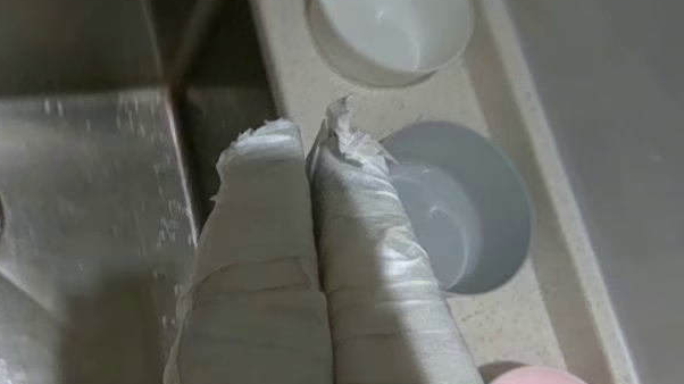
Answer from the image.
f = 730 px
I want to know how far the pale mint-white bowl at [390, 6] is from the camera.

56.9 cm

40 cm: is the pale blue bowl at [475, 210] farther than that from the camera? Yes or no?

yes

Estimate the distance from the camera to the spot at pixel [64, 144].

67.4 cm

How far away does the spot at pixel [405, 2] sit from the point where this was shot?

57.2 cm

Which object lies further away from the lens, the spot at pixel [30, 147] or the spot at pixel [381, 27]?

the spot at pixel [30, 147]

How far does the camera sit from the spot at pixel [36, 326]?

60.5 cm

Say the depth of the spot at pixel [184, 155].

70.7 cm

